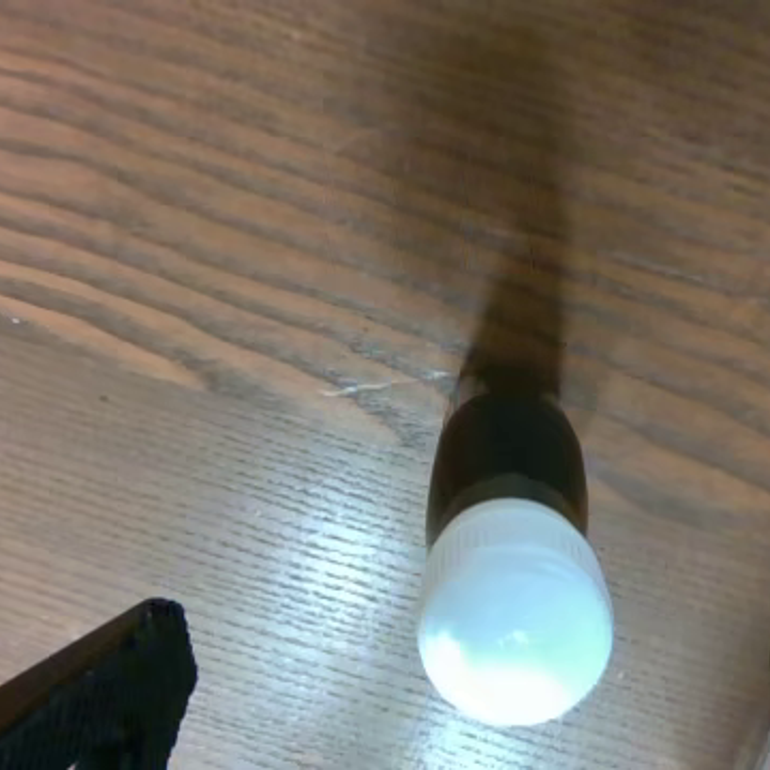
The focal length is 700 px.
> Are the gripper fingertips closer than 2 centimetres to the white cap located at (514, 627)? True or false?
true
